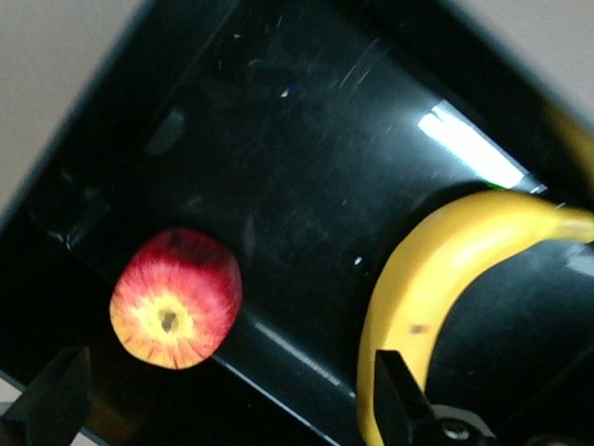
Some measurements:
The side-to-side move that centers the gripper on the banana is 4.1 in right.
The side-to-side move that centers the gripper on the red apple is 1.3 in left.
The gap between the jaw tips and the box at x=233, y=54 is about 6.9 in.
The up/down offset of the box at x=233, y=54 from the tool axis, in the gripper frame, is 5.2 in up.
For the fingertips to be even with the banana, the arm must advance 3.5 in.
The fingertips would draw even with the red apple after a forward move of 2.9 in.
